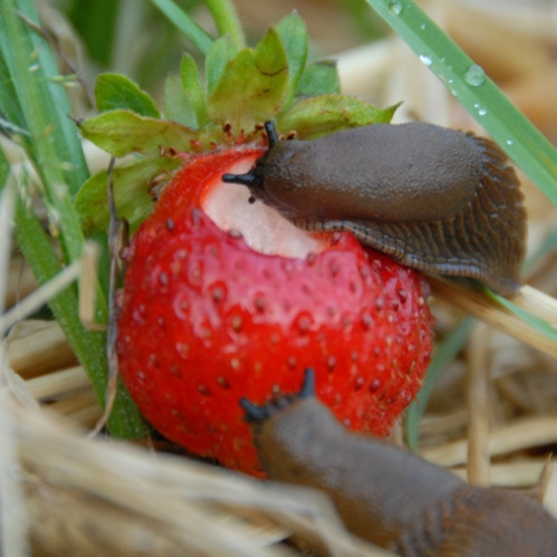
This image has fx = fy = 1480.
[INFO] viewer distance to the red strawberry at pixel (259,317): 14.8 centimetres
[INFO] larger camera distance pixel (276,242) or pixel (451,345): Pixel (451,345)
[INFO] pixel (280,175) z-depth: 15.6 centimetres
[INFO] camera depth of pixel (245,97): 16.0 centimetres
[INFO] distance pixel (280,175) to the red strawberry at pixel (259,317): 1.7 centimetres
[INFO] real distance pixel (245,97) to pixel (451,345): 5.4 centimetres
